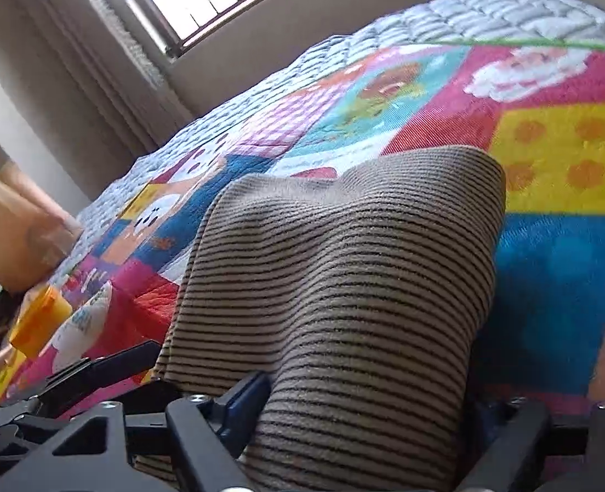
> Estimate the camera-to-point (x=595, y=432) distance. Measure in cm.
Approximately 6.2 centimeters.
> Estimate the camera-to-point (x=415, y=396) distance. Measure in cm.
Approximately 10.2 centimeters.
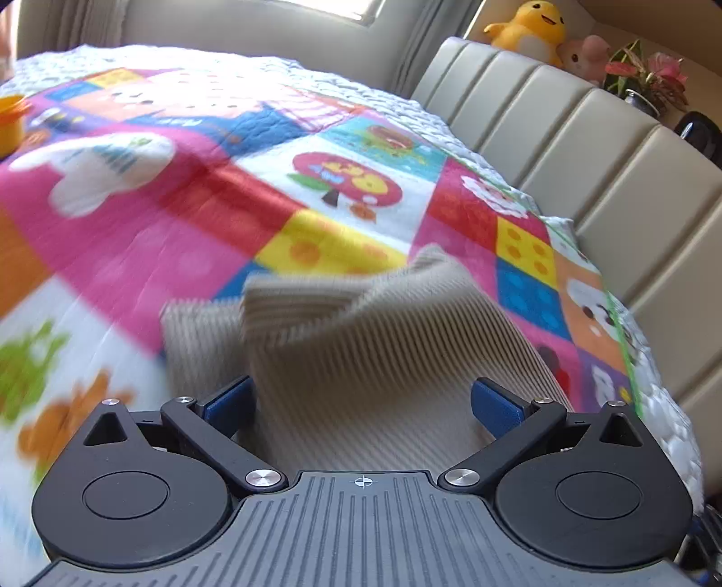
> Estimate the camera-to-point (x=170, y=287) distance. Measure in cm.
Approximately 17.5 centimeters.
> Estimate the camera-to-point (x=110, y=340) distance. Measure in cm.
Approximately 13.7 centimeters.
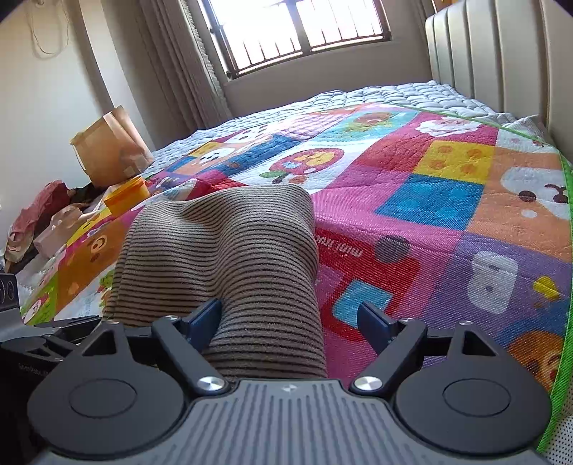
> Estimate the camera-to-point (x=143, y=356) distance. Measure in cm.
Approximately 7.5 centimeters.
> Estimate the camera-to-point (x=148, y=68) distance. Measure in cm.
Approximately 180.2 centimeters.
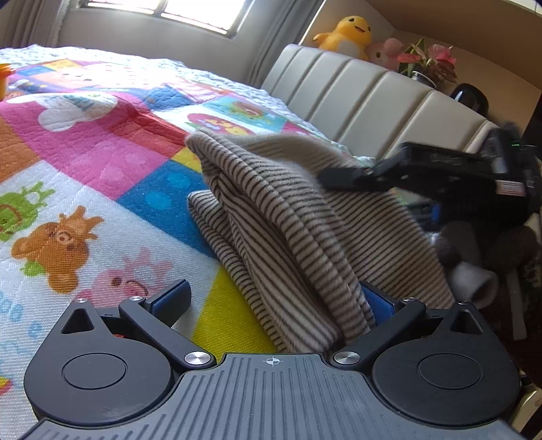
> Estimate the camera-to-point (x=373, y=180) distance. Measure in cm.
Approximately 15.6 centimeters.
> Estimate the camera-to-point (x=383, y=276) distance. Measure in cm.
Approximately 15.1 centimeters.
